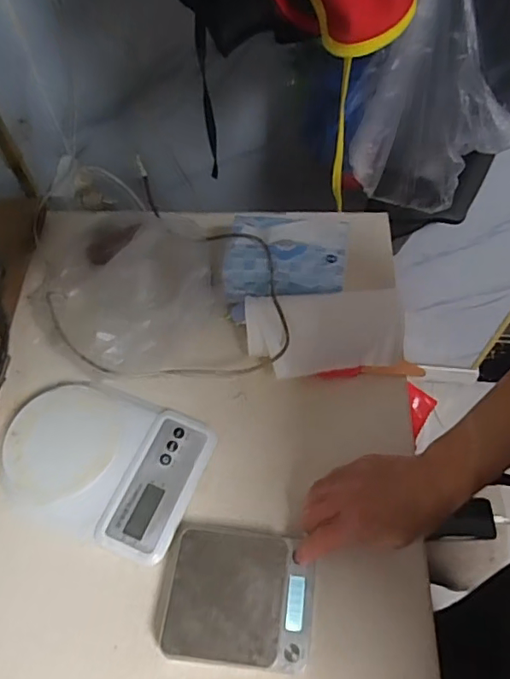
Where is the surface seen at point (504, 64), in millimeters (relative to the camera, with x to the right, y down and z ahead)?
(300, -331, 606)

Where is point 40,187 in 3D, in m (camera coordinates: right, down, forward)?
(-0.309, -0.222, 0.780)

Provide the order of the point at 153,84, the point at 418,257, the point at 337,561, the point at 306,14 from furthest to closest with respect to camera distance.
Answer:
the point at 418,257, the point at 153,84, the point at 337,561, the point at 306,14

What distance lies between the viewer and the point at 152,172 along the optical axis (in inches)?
34.97

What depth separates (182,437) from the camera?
566 millimetres

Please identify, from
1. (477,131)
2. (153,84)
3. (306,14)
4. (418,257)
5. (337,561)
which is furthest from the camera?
(418,257)

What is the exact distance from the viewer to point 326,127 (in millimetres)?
653

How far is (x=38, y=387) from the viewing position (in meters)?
0.618

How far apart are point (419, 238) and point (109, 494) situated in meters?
0.714

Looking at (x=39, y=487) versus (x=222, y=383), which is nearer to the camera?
(x=39, y=487)

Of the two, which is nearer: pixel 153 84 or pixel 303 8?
pixel 303 8

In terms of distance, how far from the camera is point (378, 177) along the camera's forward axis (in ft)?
2.081

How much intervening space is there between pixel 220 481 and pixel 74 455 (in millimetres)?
147

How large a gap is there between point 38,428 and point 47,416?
0.015 metres

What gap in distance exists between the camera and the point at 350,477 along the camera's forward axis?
1.568ft

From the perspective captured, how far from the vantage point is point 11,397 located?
61.5 cm

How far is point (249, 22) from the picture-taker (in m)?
0.463

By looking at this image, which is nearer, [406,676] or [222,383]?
[406,676]

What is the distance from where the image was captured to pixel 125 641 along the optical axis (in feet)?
1.628

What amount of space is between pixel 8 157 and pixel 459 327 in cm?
99.8

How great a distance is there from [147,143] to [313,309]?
44.5 centimetres

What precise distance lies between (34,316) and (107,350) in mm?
137

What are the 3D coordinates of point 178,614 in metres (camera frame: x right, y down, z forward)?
(-0.065, 0.236, 0.476)
